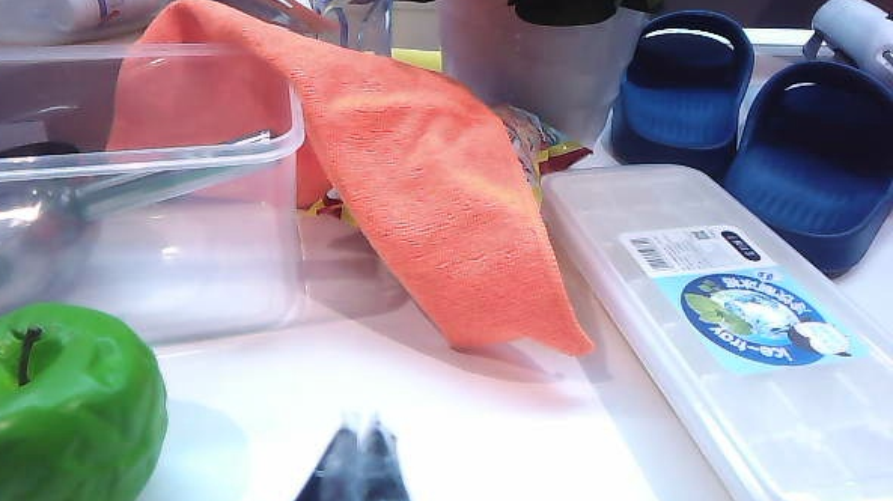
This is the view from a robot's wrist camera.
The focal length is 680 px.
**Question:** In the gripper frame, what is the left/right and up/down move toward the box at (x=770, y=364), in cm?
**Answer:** Shift 14.7 cm right and 12.8 cm down.

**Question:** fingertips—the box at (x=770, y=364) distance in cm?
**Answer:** 23.9 cm in a straight line.

